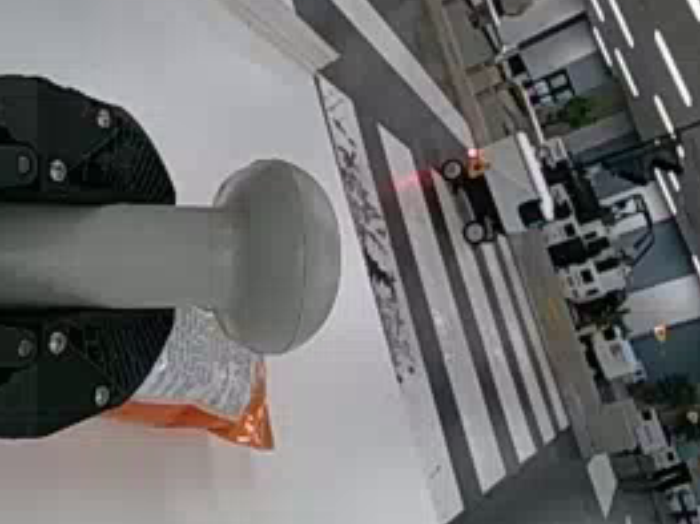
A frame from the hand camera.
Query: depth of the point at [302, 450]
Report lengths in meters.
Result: 0.473 m or so.
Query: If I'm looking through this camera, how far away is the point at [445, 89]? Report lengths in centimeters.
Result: It's 646.9 cm away.
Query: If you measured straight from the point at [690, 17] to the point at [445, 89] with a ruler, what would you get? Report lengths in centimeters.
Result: Roughly 293.2 cm in a straight line.
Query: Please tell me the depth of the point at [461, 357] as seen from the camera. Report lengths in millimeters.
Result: 3498 mm.
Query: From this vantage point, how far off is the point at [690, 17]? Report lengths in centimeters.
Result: Close to 646.3 cm.
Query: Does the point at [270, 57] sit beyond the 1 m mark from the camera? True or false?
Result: false
